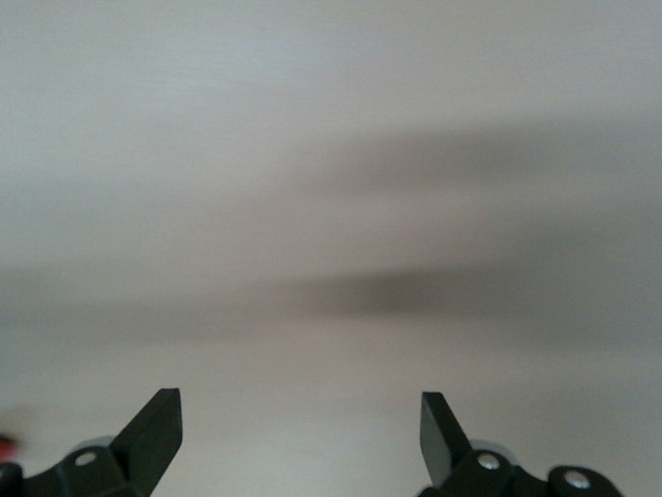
The scene depth at point (197, 336) is 0.293 meters.
Point (404, 346) appears at a camera distance of 0.283 meters.
For point (151, 172) versus point (62, 463), the deeper object is point (151, 172).
Out of point (403, 218) and point (19, 294), closest to the camera is point (403, 218).
